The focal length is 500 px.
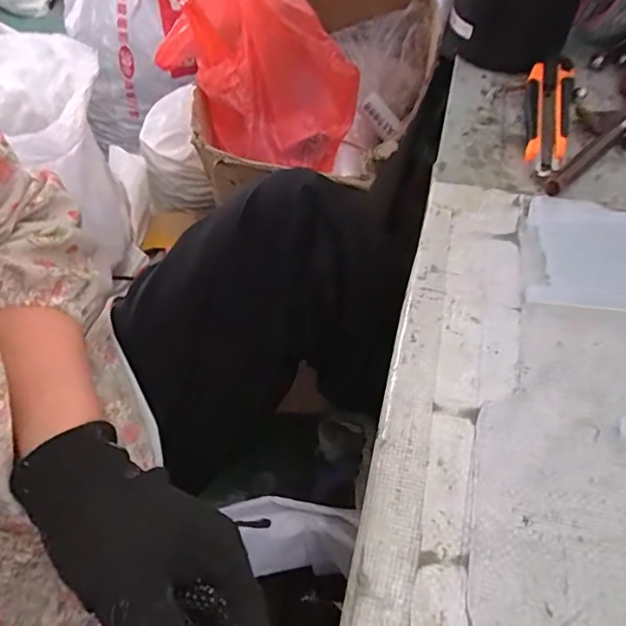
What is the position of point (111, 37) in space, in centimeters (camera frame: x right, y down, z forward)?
(-38.1, -52.1, 95.4)

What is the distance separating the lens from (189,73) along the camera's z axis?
3.322ft

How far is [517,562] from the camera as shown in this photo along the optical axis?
23.6 centimetres

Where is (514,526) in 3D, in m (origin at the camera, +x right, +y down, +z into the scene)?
(0.098, 0.104, 0.245)

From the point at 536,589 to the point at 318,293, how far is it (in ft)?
0.83

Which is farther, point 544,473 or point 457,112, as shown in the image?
point 457,112

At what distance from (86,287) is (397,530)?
0.762 ft

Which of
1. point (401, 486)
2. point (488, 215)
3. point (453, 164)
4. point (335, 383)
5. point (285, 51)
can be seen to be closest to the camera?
point (401, 486)

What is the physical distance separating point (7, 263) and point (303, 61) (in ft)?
1.75

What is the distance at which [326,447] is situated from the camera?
757mm

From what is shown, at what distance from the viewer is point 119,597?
0.630ft

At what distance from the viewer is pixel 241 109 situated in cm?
60.6

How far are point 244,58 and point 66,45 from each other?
0.712ft

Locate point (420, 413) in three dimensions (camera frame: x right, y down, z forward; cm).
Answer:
(5.9, 5.5, 27.8)

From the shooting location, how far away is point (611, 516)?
0.25m

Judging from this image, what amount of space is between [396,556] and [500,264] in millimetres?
200

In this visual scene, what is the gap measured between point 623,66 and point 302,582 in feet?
1.80

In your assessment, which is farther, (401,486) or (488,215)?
(488,215)

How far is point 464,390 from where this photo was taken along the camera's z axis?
0.28 meters

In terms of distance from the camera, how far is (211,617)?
0.689 ft

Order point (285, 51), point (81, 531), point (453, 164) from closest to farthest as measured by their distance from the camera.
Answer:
point (81, 531), point (453, 164), point (285, 51)

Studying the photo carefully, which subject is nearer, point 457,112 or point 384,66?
point 457,112

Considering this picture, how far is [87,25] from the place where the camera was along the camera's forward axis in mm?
959
